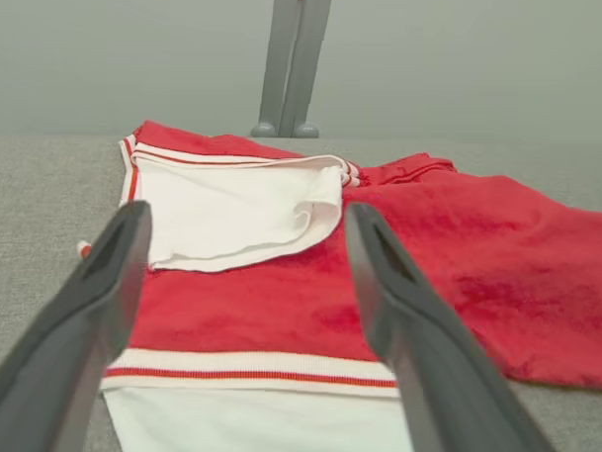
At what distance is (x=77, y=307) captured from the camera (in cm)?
7.5

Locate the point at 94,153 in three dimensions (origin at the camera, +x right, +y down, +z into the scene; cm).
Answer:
(-15.5, -5.4, 34.4)

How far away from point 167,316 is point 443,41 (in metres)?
0.652

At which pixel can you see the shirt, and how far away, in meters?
(491, 287), 0.255 meters

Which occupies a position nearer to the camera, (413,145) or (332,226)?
(332,226)

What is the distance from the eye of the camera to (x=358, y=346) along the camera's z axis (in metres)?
0.228

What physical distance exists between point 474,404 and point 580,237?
0.812 feet

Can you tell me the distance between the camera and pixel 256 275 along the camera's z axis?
25.5 cm

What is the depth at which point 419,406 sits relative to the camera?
2.89 inches

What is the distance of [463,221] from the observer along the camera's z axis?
28.4cm

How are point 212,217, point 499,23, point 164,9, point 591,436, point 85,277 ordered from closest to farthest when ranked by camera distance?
1. point 85,277
2. point 591,436
3. point 212,217
4. point 164,9
5. point 499,23

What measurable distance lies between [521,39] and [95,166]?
2.243 feet

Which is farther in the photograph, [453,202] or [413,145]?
[413,145]

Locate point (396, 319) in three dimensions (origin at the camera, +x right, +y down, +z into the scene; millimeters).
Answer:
(15, 15, 82)

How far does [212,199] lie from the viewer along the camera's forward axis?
0.289 meters

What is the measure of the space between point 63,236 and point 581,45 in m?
0.830

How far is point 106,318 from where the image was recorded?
78 mm

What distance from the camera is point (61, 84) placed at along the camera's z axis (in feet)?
1.981
